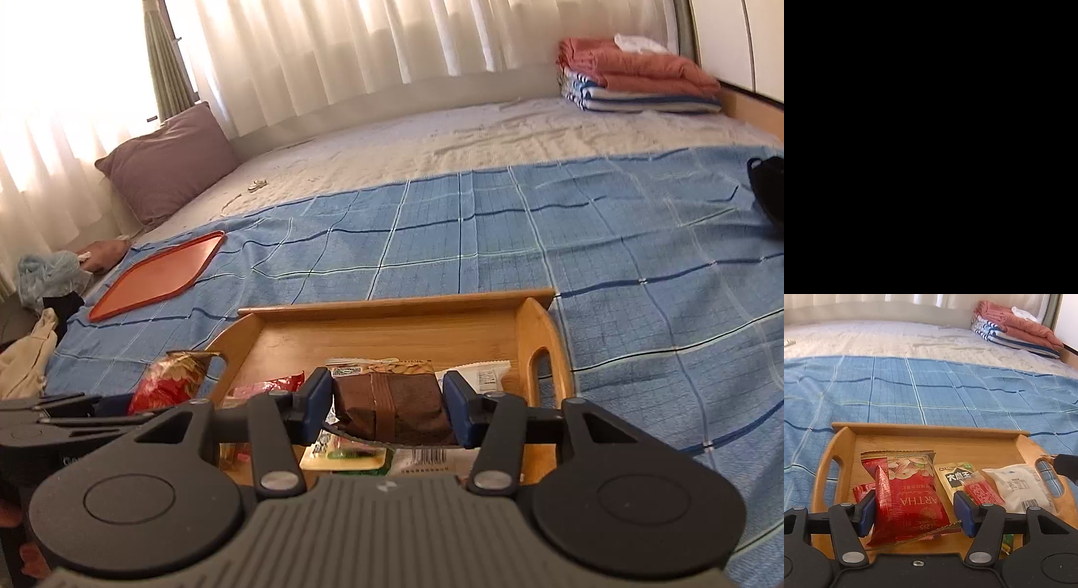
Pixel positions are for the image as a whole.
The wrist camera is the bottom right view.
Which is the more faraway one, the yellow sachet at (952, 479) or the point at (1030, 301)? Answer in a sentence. Between the point at (1030, 301) and the yellow sachet at (952, 479), the one that lies farther from the camera is the point at (1030, 301).
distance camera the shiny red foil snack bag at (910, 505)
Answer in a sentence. Measured from the camera, the shiny red foil snack bag at (910, 505) is 4.9 inches away.
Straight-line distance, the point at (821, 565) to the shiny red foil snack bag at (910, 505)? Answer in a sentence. Measured point to point, the point at (821, 565) and the shiny red foil snack bag at (910, 505) are 3.1 inches apart.
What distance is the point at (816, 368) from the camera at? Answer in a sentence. The z-distance from the camera to the point at (816, 368) is 21.4 inches.
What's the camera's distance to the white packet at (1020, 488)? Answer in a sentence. By my estimate, the white packet at (1020, 488) is 10.8 inches from the camera.
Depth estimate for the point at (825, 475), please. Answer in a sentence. The picture puts the point at (825, 475) at a depth of 9.4 inches.
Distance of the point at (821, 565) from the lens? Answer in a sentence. The estimated depth of the point at (821, 565) from the camera is 2.0 inches.
